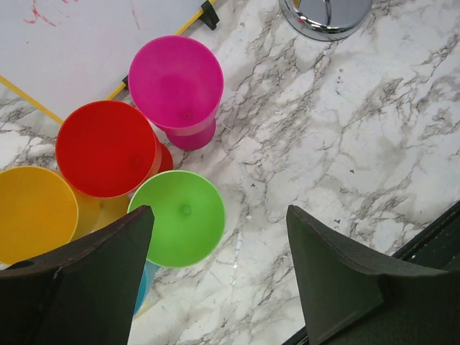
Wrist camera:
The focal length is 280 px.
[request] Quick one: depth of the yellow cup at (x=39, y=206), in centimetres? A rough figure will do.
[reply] Around 28cm
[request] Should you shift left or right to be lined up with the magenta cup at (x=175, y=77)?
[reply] Left
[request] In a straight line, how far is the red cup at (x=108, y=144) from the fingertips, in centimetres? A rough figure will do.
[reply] Around 20cm
